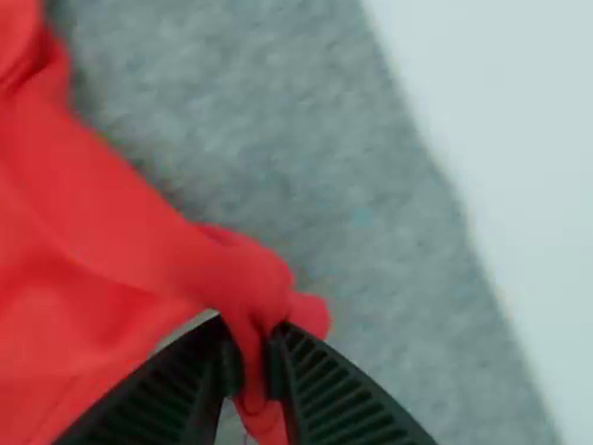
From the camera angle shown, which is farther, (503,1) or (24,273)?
(503,1)

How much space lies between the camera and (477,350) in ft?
1.103

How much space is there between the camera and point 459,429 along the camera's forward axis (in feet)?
1.066

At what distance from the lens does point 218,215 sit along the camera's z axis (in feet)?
0.729

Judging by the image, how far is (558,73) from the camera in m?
0.254

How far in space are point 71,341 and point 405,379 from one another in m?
0.190

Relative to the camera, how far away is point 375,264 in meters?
0.280

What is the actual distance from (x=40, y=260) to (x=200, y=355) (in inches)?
2.98

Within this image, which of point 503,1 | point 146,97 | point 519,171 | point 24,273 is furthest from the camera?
point 519,171

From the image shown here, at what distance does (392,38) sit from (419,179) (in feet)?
0.253

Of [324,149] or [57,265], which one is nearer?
[57,265]

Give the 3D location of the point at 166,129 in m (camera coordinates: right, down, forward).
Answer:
(-0.051, -0.036, 0.207)

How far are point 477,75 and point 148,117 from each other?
0.560 feet

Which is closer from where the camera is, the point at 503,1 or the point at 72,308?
the point at 72,308

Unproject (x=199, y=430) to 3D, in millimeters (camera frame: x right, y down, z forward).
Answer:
(-18, 38, 98)

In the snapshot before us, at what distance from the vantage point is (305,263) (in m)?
0.251

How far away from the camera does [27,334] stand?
16.0 centimetres

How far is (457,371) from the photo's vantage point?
1.061ft

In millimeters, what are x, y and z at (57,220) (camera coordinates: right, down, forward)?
(-72, -1, 160)

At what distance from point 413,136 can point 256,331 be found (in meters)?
0.197

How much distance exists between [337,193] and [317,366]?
162mm

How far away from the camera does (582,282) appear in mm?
307

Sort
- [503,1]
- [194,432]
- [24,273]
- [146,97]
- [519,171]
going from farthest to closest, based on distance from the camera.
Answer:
1. [519,171]
2. [503,1]
3. [146,97]
4. [24,273]
5. [194,432]
